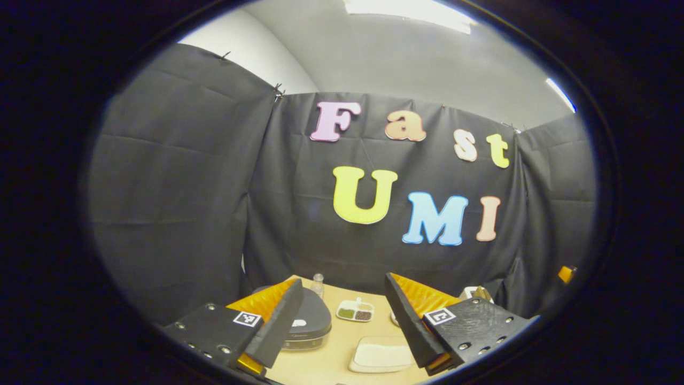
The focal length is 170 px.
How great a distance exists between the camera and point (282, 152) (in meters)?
0.972

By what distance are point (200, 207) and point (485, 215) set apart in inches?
61.49

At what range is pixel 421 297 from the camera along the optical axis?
9.3cm

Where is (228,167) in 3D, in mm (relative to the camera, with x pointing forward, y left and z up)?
(799, 648, 190)

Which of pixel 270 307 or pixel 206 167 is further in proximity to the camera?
pixel 206 167

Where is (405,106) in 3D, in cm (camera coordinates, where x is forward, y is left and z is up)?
(87.1, -39.0, 64.4)

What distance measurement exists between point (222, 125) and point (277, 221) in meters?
0.717

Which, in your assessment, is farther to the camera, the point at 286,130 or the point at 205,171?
the point at 286,130

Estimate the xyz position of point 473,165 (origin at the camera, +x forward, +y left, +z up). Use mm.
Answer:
(767, -757, 210)

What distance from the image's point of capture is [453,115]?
0.815 m

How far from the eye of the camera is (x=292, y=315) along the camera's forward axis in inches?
3.87

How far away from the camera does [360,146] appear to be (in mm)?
908

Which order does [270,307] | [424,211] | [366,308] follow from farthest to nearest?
[424,211] → [366,308] → [270,307]

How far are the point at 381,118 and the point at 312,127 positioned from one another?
42.7 cm

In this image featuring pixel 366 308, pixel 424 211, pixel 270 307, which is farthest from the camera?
pixel 424 211

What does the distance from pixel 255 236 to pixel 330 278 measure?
0.542m

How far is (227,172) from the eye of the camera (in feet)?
2.619

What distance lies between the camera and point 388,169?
0.864 m

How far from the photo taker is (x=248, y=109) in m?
0.824

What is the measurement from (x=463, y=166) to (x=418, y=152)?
11.37 inches

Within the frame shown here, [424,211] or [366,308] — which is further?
[424,211]

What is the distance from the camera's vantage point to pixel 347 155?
918 millimetres

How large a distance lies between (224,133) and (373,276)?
1.217 meters
